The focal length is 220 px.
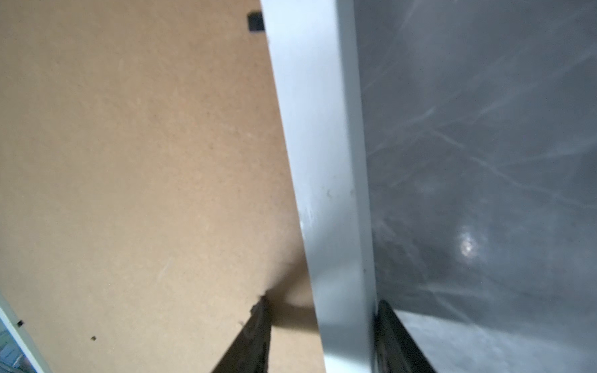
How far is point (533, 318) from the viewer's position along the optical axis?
73mm

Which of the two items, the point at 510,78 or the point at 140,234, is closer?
the point at 510,78

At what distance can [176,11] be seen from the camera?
7.1 centimetres

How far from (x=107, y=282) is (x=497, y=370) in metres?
0.207

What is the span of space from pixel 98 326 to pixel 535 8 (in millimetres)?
272

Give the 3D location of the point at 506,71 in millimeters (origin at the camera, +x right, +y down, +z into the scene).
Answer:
(58, -30, 56)

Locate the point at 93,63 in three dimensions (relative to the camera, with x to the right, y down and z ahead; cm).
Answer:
(-7.5, -4.3, 9.1)

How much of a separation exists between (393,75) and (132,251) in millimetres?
144

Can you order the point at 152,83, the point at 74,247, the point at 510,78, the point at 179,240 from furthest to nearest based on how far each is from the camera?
the point at 74,247 > the point at 179,240 > the point at 152,83 > the point at 510,78

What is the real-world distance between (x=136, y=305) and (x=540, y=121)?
0.671 feet

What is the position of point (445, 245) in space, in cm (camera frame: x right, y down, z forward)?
(5.4, 2.0, 7.7)

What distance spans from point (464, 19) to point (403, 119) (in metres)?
0.028

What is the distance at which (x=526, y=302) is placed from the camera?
0.072 meters

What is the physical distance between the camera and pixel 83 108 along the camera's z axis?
0.330ft

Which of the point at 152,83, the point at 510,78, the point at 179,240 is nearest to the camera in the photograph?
the point at 510,78

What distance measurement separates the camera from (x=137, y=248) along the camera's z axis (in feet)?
0.403

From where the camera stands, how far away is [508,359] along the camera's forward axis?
0.265ft

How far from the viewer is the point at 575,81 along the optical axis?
0.167 feet

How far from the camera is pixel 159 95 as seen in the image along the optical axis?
3.34 inches

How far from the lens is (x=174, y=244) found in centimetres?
11.1

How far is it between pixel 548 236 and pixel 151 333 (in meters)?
0.204

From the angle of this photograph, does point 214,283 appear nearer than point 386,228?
No

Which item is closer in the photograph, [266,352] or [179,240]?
[266,352]
